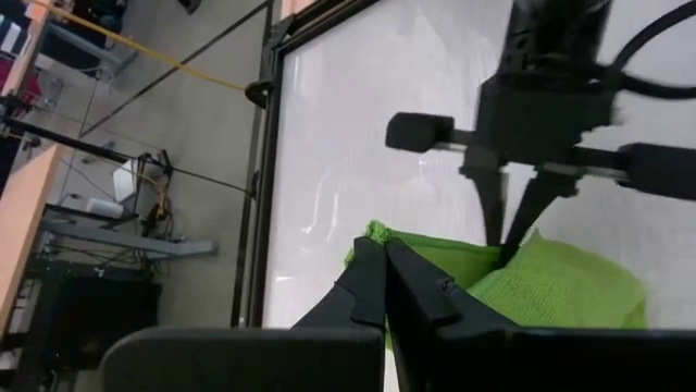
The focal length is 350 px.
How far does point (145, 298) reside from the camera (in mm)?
2355

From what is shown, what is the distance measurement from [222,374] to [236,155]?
258.3cm

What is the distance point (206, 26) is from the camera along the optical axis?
3584mm

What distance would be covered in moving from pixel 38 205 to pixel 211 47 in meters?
2.307

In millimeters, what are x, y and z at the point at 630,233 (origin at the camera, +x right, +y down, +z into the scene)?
(258, 31, 322)

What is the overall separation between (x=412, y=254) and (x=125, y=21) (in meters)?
7.012

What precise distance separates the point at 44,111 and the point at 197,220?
11.479 feet

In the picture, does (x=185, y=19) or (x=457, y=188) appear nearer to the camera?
(x=457, y=188)

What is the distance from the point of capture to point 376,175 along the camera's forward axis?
51.8 centimetres

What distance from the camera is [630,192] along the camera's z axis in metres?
0.331

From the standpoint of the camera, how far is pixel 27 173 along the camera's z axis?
1.867 metres

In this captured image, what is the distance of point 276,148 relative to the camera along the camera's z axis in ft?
2.243

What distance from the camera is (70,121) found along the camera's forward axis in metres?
4.534

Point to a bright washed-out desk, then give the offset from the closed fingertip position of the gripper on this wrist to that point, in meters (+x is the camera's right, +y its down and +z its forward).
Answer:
(360,130), offset (0.005, -0.131, 0.458)

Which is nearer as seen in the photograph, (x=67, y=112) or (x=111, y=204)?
(x=111, y=204)

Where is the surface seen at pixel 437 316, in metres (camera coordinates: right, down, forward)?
(0.015, 0.021, 0.063)

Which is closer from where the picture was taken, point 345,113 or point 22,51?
point 345,113

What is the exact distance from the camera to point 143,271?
2.534m
